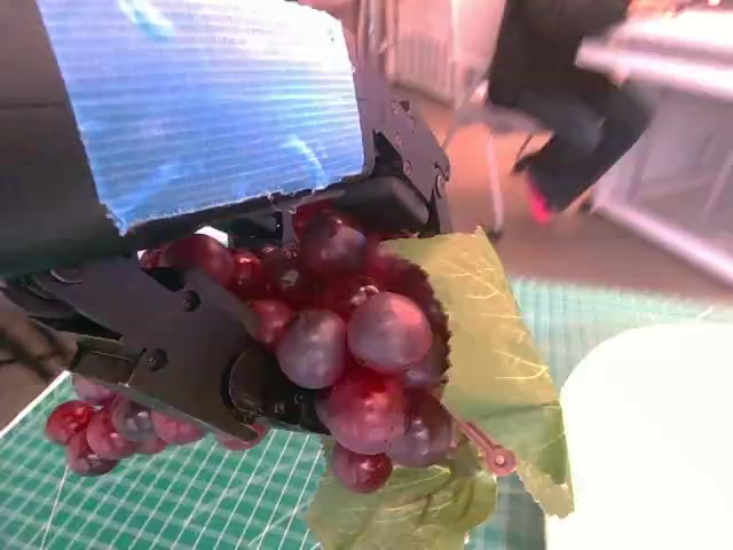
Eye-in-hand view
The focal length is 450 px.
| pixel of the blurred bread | Can't see any blurred bread |
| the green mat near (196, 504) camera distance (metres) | 0.226 |
